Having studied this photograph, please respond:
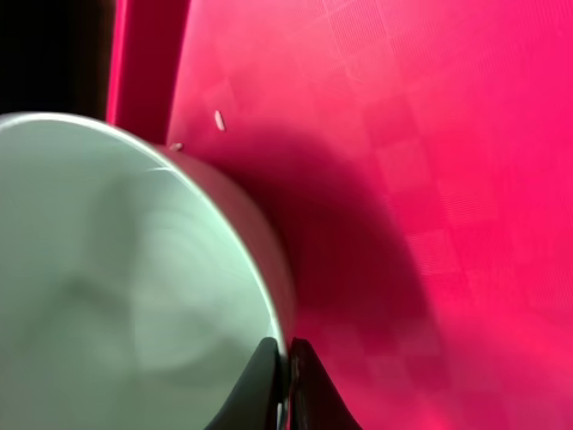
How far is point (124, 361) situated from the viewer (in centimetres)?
14.7

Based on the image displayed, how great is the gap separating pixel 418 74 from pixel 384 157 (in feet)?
0.073

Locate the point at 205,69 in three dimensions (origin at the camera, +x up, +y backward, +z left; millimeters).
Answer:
(48, -126, 26)

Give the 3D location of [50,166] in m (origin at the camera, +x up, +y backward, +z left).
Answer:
(0.015, -0.122, 0.075)

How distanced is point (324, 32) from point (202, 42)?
0.141 ft

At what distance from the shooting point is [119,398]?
0.141 metres

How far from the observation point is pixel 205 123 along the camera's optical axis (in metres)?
0.133

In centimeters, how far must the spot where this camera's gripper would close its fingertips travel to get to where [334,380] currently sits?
5.2

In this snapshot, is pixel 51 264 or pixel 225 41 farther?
pixel 51 264

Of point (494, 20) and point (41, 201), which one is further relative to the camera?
point (41, 201)

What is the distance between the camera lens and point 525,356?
10.1cm

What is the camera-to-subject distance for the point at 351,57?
0.333 feet

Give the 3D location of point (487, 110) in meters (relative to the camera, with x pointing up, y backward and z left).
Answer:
(0.024, -0.089, -0.047)

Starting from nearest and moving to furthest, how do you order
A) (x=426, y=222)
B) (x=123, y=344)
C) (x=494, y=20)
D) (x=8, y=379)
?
(x=494, y=20), (x=426, y=222), (x=8, y=379), (x=123, y=344)

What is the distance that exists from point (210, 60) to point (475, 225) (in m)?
0.093

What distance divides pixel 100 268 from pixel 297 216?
81 mm

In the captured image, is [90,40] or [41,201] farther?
[90,40]

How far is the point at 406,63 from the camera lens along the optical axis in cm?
9.5

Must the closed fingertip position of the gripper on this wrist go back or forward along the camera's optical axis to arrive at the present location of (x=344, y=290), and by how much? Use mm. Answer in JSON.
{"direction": "forward", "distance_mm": 30}

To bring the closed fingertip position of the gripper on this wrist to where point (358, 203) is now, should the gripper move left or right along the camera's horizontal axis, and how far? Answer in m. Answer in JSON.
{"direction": "right", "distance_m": 0.022}

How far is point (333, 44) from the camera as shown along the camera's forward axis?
0.103 meters

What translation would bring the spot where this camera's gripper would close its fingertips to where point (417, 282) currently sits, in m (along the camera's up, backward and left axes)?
(0.015, -0.016, -0.038)

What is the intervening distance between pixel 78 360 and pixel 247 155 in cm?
9.9

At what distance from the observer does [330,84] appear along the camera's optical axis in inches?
4.21

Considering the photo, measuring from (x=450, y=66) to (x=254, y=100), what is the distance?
5.7 cm

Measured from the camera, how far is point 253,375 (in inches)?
2.80

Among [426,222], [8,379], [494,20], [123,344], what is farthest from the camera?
[123,344]
